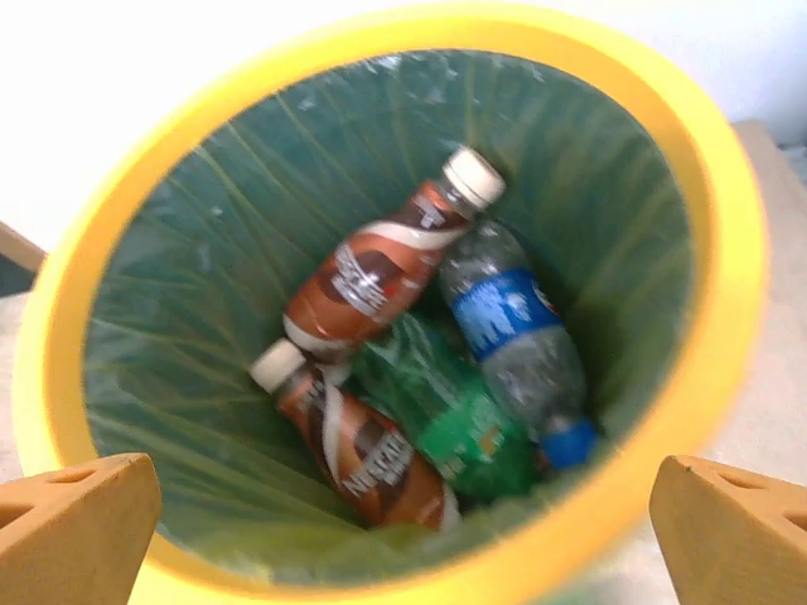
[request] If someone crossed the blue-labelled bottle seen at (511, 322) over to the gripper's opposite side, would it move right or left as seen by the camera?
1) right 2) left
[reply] 2
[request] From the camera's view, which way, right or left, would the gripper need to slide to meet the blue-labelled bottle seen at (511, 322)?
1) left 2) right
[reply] 2
